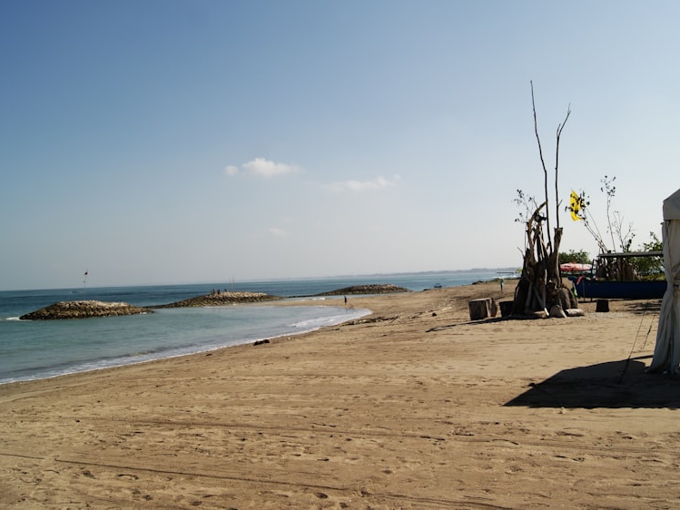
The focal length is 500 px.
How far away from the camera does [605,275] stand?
74.9ft

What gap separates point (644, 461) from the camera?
398 cm

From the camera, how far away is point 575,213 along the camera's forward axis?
17.0 metres

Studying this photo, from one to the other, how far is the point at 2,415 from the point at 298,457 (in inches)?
245

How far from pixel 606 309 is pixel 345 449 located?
12952 mm

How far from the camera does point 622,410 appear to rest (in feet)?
17.5

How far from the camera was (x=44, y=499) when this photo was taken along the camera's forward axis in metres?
4.61

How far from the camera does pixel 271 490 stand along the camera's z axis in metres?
4.23

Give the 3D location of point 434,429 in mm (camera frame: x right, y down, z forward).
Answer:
(1021, 1885, 5332)

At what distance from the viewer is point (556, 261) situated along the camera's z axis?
1505 centimetres

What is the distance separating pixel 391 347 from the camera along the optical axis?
457 inches

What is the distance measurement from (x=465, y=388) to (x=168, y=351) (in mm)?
13893

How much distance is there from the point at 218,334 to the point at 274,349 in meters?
10.5

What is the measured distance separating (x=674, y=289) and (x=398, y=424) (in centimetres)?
489

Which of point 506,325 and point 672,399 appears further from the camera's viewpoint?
point 506,325

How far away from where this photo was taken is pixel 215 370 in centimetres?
1082

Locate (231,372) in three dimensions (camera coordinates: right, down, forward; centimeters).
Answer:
(-216, 237, 1030)

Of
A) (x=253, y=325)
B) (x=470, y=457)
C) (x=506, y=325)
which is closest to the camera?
(x=470, y=457)

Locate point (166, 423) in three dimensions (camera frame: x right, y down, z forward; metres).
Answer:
(-2.25, 2.21, 6.78)

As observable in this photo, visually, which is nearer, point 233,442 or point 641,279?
point 233,442

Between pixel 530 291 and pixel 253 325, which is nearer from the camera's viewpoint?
pixel 530 291

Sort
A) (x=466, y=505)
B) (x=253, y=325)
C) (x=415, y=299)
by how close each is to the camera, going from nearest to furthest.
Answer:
1. (x=466, y=505)
2. (x=253, y=325)
3. (x=415, y=299)

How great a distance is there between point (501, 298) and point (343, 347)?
59.2ft
